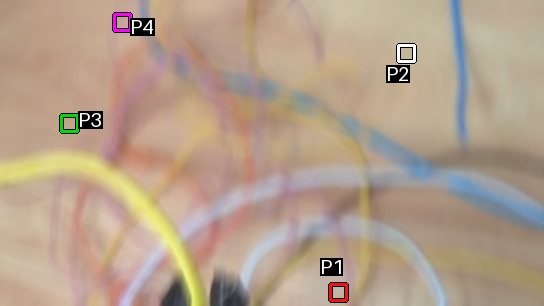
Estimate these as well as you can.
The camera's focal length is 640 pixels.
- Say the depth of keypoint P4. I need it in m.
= 0.337
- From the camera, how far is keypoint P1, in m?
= 0.243
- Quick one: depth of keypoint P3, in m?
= 0.334
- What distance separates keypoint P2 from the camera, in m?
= 0.261
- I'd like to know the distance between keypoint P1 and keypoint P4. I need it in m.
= 0.187
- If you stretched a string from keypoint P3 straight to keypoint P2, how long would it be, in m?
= 0.178
